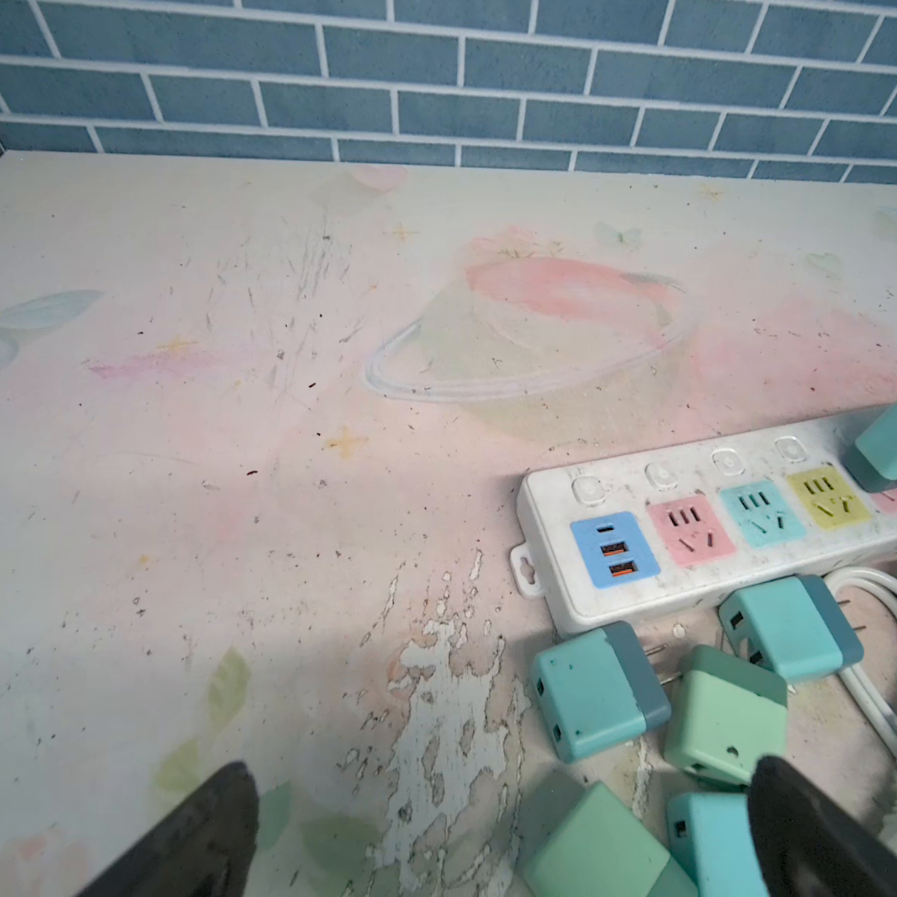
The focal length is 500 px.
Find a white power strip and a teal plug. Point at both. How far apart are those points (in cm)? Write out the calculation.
White power strip: at (649, 531), depth ≈ 24.8 cm
Teal plug: at (604, 702), depth ≈ 20.4 cm
Gap in the image plane ≈ 6.9 cm
Depth gap = 24.8 - 20.4 = 4.4 cm
Total distance = sqrt(gap in the image plane^2 + depth gap^2) = sqrt(6.9^2 + 4.4^2) = 8.2 cm
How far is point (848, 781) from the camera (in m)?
0.222
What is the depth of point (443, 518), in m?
0.279
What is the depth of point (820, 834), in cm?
7.1
